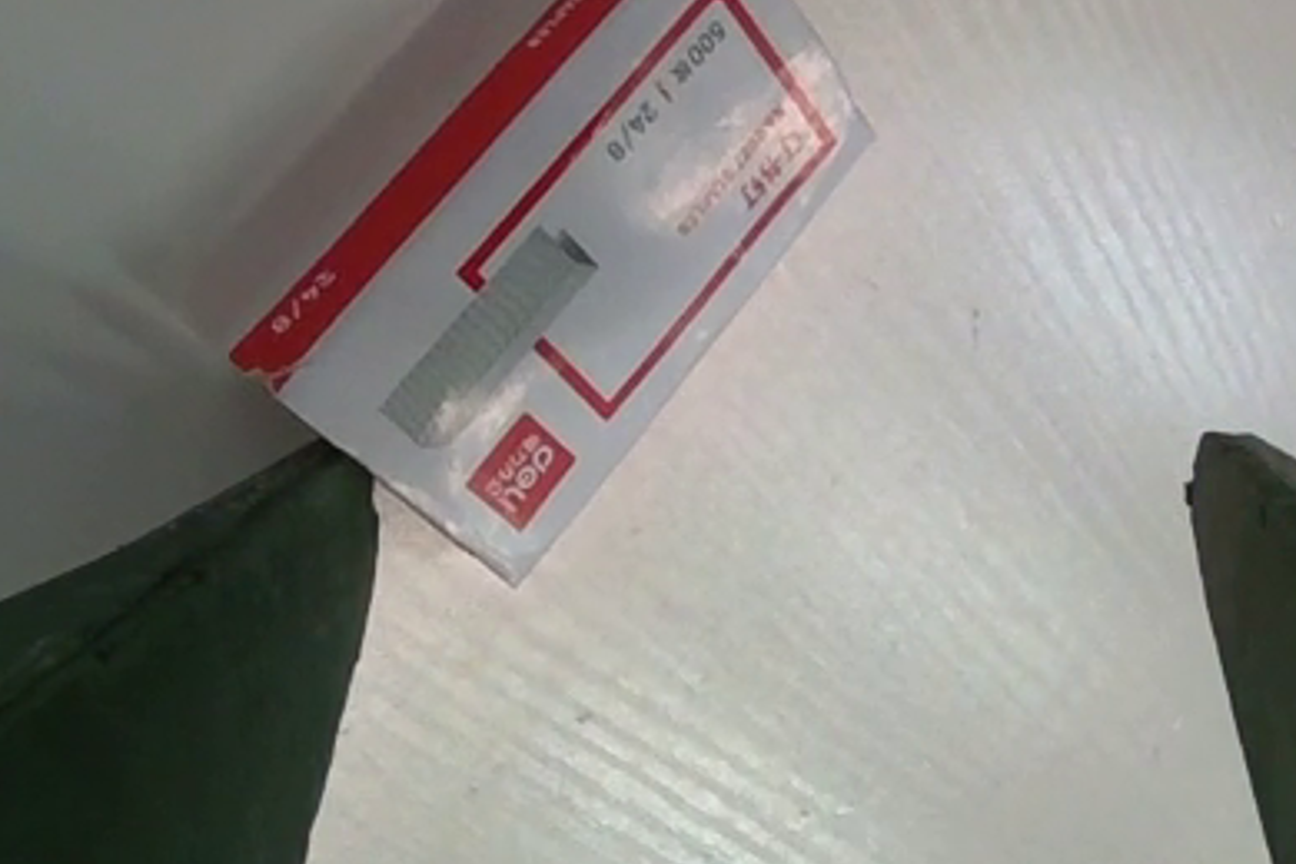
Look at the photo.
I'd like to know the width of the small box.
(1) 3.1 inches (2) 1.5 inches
2
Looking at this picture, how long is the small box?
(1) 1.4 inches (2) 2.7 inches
2
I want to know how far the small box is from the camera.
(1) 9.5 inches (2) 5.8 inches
2
